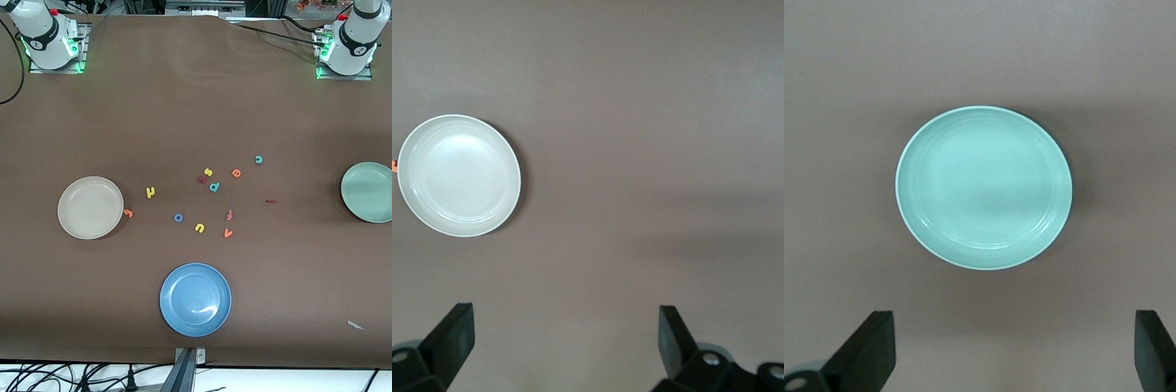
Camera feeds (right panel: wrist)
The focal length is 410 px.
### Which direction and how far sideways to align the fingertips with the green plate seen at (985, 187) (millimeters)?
left 56 mm

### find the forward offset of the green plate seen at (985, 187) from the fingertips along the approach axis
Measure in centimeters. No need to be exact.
32 cm

